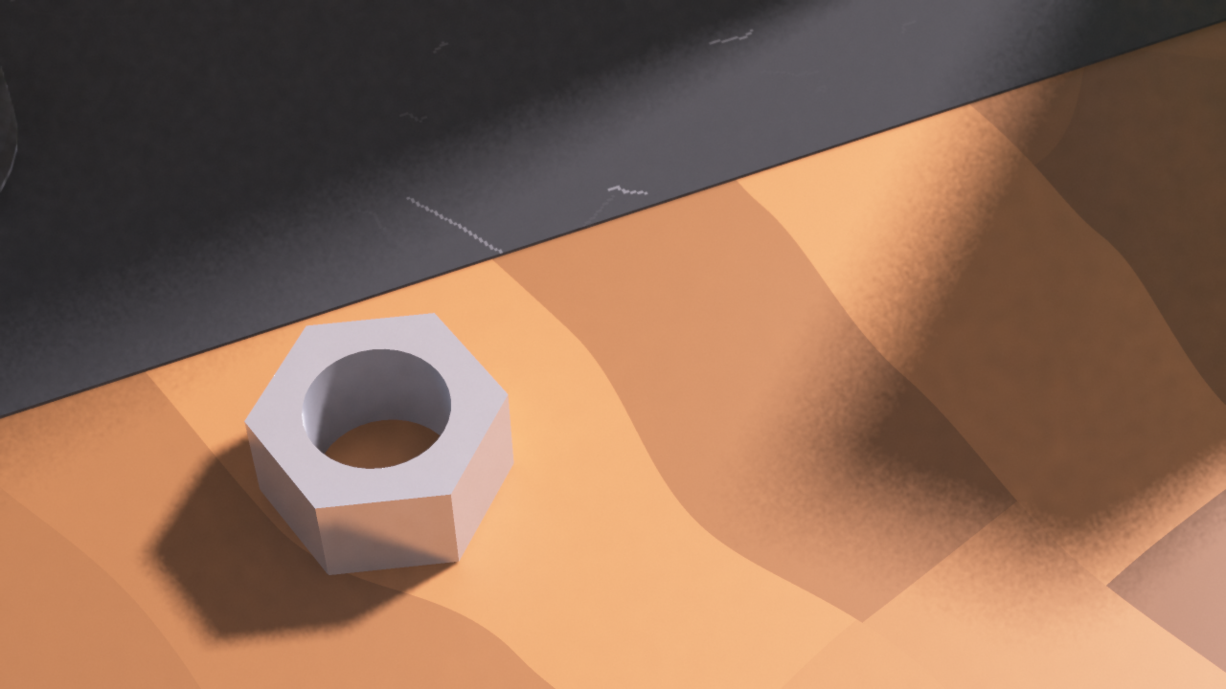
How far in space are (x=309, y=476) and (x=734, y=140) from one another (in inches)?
3.92

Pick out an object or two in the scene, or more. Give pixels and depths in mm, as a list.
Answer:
- nut (363, 390): 359 mm

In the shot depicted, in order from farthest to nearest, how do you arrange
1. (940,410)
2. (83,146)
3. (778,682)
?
(83,146), (940,410), (778,682)

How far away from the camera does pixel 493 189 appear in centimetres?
39.2

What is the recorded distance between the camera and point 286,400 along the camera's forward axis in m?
0.35

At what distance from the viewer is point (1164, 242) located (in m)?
0.38

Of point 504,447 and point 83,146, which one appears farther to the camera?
point 83,146

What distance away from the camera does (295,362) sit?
35.1 centimetres

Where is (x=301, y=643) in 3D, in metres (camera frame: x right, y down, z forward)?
(-0.043, 0.041, 0.342)

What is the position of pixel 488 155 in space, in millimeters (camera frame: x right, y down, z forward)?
(-20, -30, 397)

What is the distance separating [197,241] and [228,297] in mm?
13

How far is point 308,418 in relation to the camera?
35.1 cm

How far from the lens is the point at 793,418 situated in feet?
1.20

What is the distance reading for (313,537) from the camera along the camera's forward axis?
345 millimetres

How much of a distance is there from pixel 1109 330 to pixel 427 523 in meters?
0.11

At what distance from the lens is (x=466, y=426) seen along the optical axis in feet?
1.13

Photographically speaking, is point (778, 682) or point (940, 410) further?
point (940, 410)
